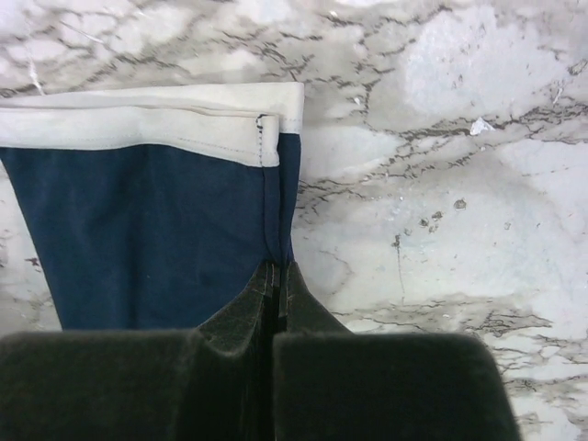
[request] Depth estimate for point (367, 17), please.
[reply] approximately 14.3 cm
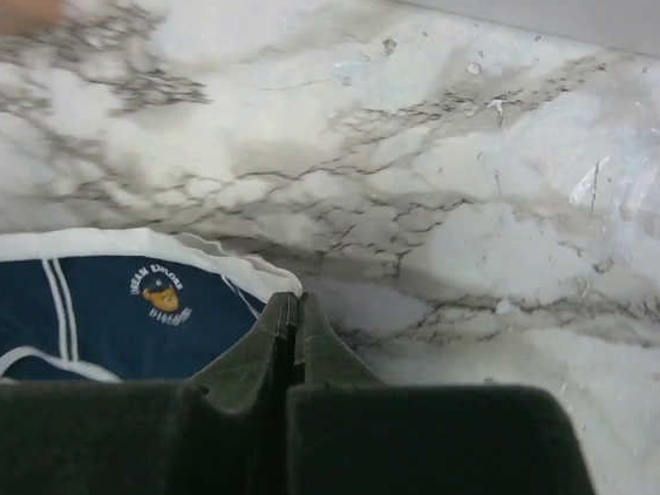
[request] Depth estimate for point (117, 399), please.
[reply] approximately 3.2 cm
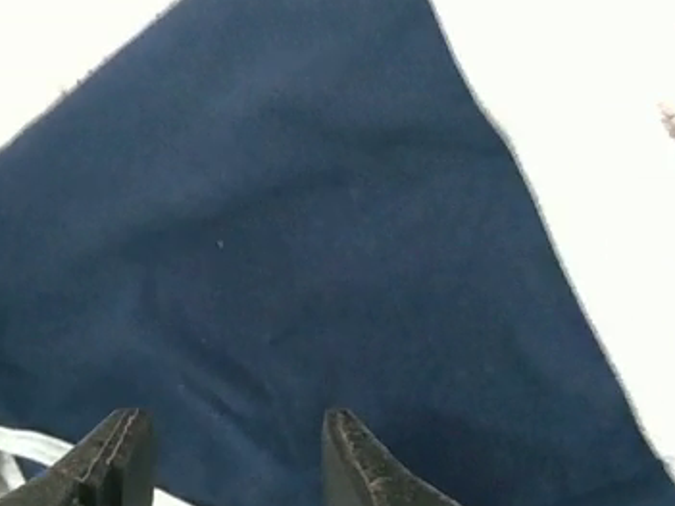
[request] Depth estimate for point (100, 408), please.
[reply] approximately 20.4 cm
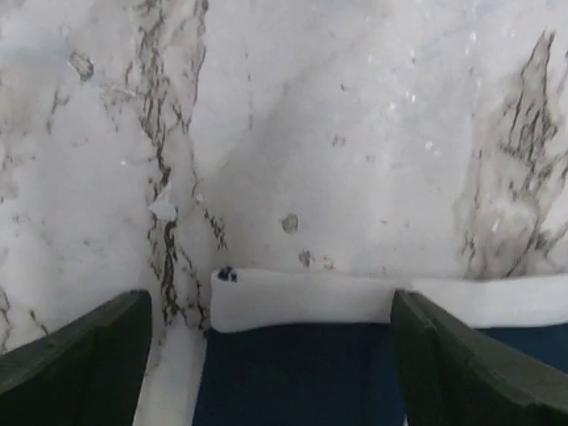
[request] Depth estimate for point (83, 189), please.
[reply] approximately 14.6 cm
